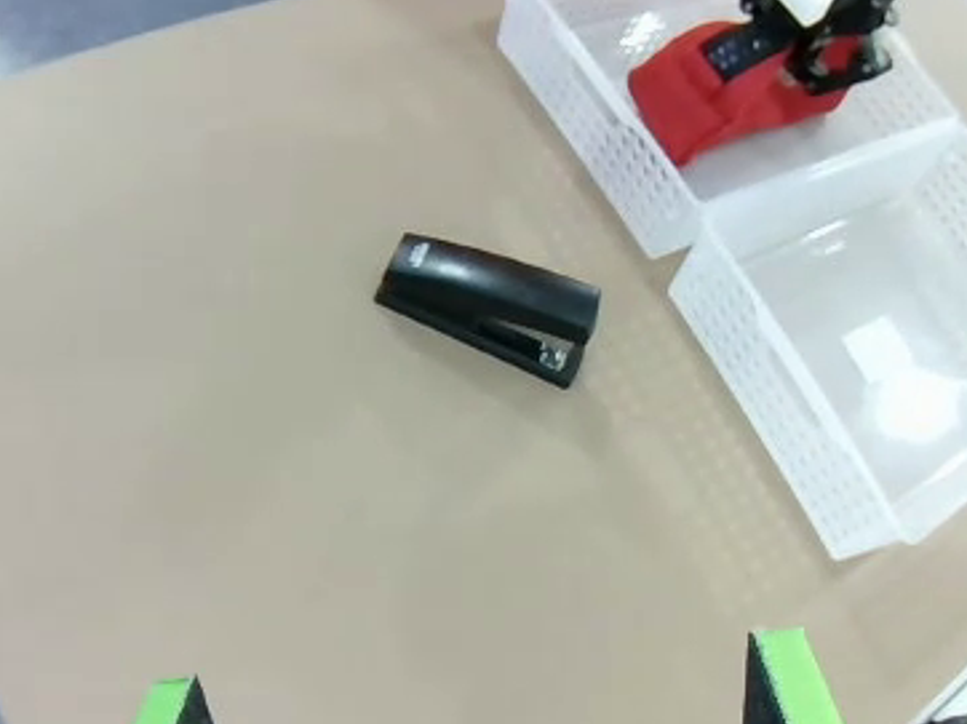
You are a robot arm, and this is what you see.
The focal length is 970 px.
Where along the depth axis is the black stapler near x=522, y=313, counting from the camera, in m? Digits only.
0.496
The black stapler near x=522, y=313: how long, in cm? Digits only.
11.0
